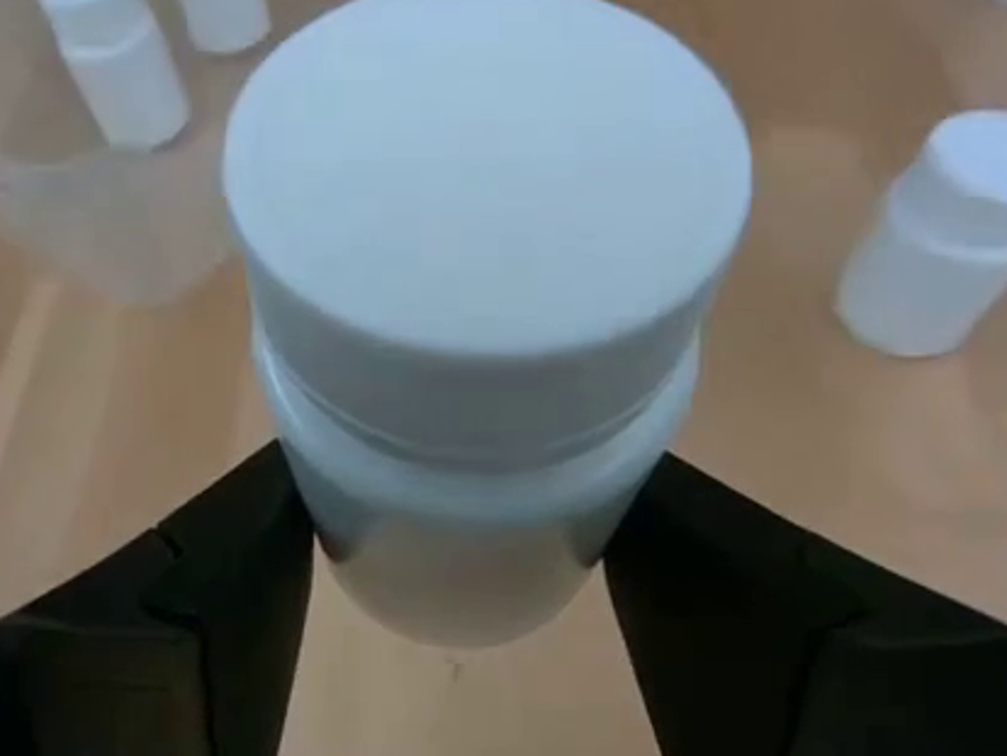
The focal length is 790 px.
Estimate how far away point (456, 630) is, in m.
0.09
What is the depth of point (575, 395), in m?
0.05
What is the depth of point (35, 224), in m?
0.28
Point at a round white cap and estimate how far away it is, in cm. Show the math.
Pixel: (487, 142)
Edges: (234, 108), (698, 315)
Size in pixels = sqrt((698 - 234)^2 + (315 - 108)^2) = 508 px
Actual size: about 3.7 cm
Depth = focal length * actual size / size in pixels = 790 * 3.7 / 508 = 5.8 cm
